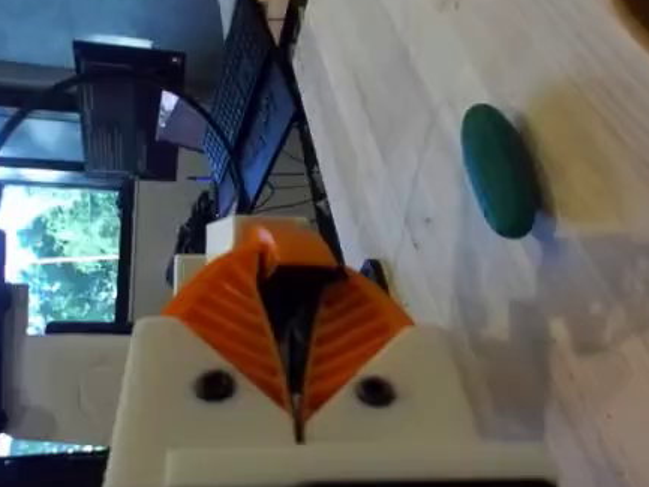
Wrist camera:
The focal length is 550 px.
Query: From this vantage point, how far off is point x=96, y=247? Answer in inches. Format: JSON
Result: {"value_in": 126.3}
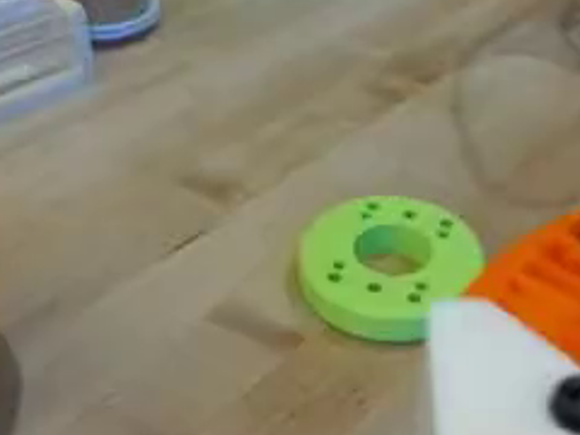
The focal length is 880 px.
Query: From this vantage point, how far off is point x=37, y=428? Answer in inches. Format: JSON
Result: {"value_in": 14.2}
